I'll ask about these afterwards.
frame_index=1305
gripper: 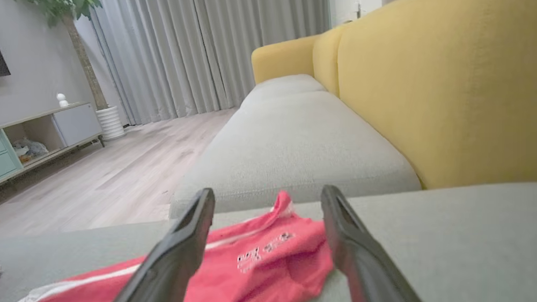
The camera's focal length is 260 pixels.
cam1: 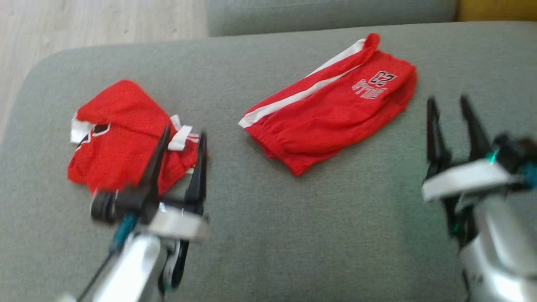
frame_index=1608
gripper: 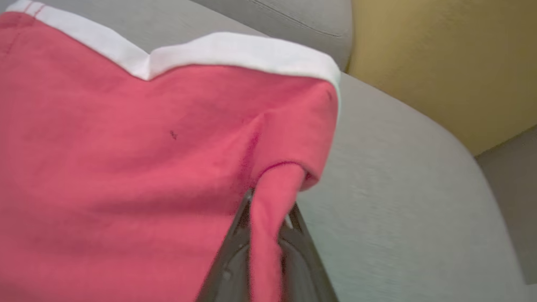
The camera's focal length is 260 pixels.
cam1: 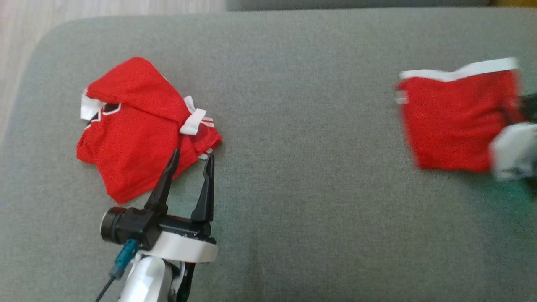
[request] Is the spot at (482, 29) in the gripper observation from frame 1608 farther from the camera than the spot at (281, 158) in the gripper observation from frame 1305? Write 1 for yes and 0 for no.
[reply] 0
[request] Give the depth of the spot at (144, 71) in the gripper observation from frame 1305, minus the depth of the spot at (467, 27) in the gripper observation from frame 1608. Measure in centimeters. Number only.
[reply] 324
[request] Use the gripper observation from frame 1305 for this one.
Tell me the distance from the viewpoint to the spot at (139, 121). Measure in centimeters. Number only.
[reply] 380
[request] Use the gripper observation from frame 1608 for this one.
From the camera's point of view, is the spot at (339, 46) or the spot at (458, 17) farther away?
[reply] spot at (339, 46)
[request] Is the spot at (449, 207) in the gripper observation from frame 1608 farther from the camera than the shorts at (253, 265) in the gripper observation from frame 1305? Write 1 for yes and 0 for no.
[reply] 1
